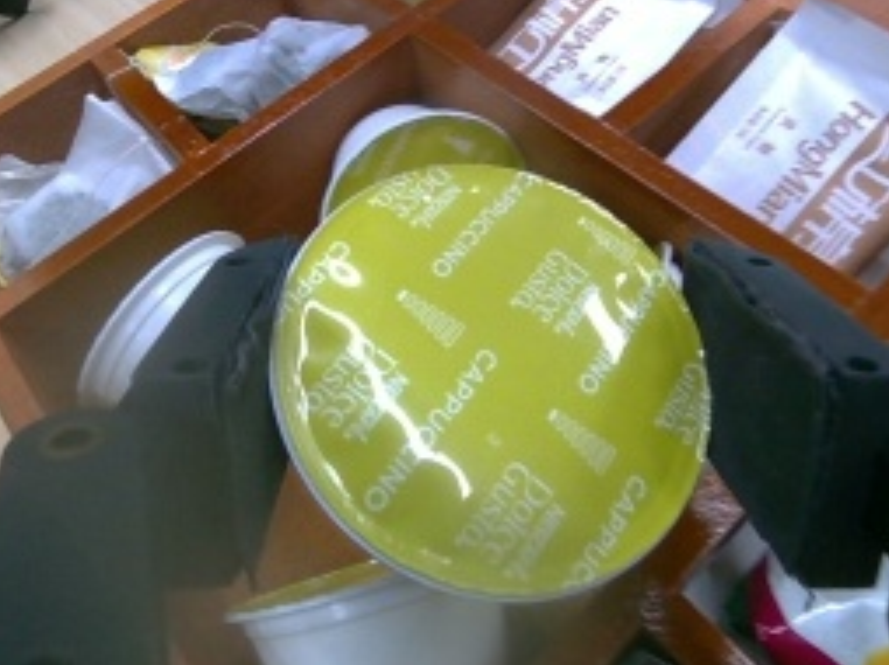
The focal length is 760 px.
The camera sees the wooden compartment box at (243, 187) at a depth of 188 mm.
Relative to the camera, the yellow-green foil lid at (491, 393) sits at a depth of 83 mm.
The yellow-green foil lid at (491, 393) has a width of 49 mm.
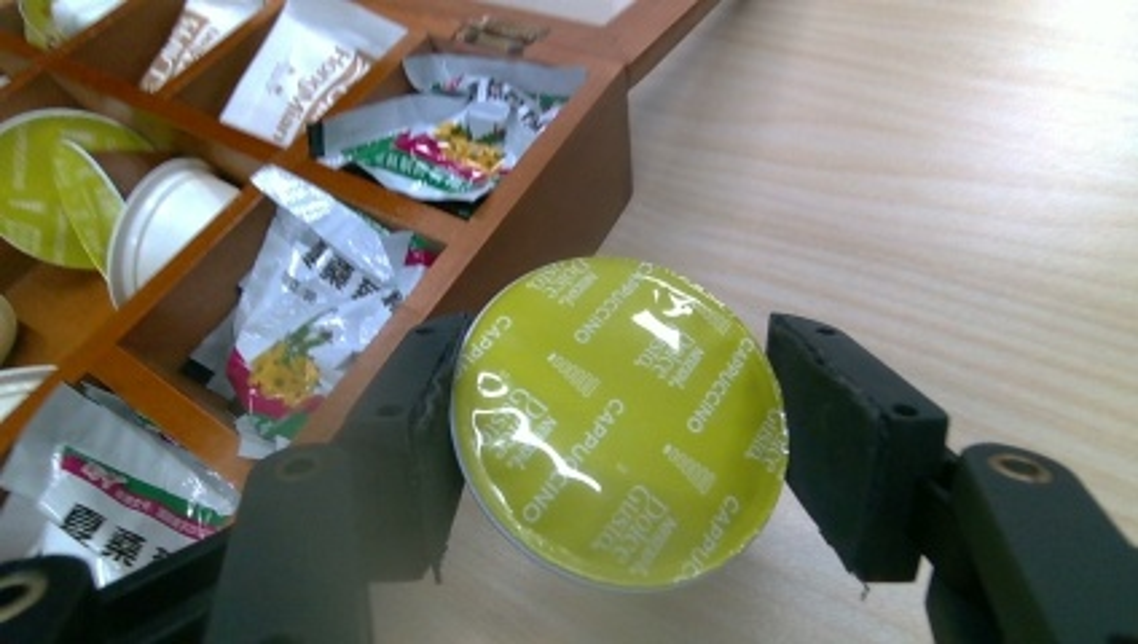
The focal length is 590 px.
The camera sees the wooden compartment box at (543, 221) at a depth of 150 mm.
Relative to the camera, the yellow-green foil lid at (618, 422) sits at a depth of 83 mm.
